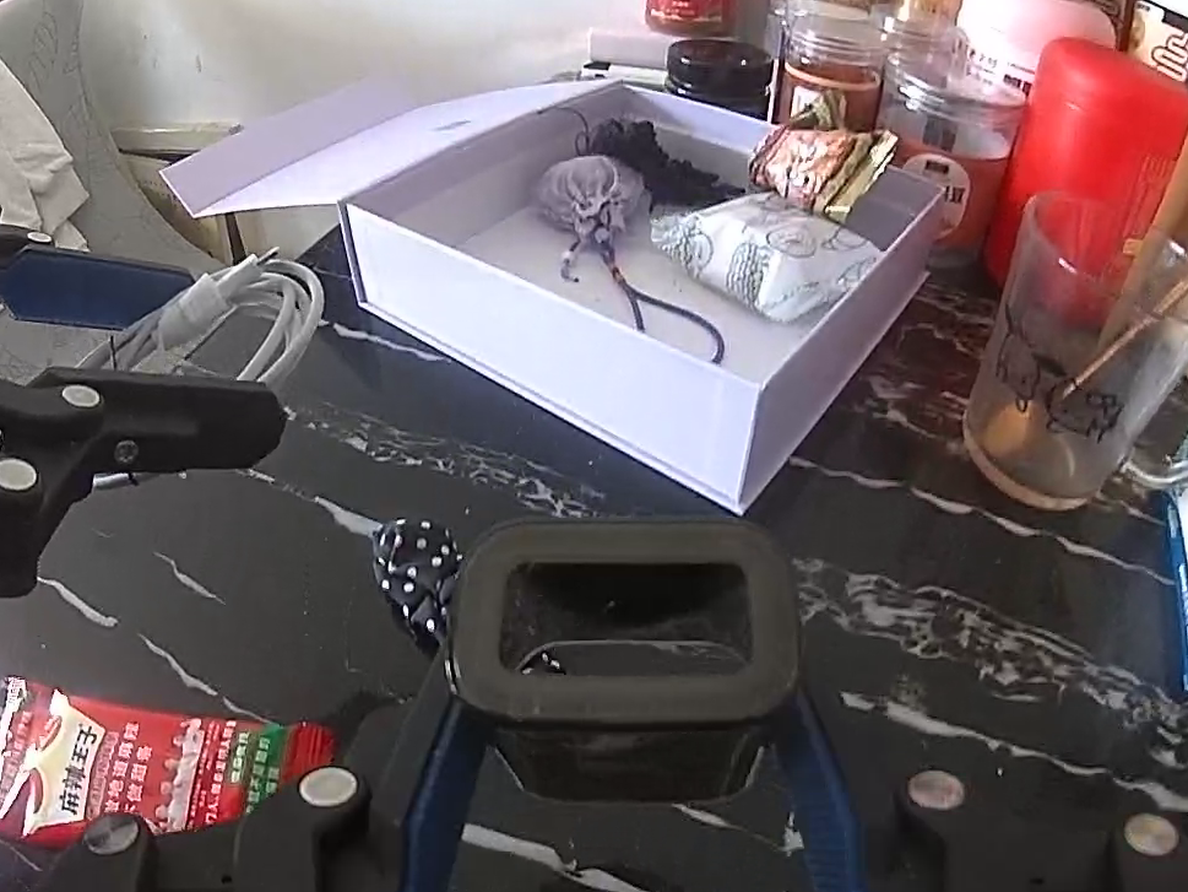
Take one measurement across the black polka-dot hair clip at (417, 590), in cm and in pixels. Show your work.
Real size ≈ 4.2 cm
Endpoints: (417, 520), (417, 644)
Size in pixels = 644 - 520 = 124 px
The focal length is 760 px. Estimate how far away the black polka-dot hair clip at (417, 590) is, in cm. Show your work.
Depth = focal length · real size / size in pixels = 760 · 4.2 / 124 = 25.7 cm
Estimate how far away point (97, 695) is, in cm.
21.0
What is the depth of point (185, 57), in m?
0.76
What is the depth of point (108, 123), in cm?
88.0
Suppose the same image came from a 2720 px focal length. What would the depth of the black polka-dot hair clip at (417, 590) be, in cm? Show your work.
Depth = focal length · real size / size in pixels = 2720 · 4.2 / 124 = 92.1 cm
